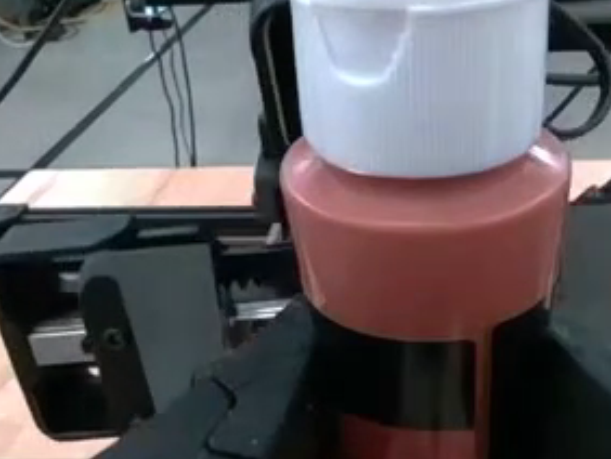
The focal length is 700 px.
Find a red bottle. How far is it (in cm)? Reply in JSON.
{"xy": [423, 169], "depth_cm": 7.6}
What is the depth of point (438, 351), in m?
0.081
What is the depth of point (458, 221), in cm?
7.5
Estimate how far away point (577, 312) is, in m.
0.144
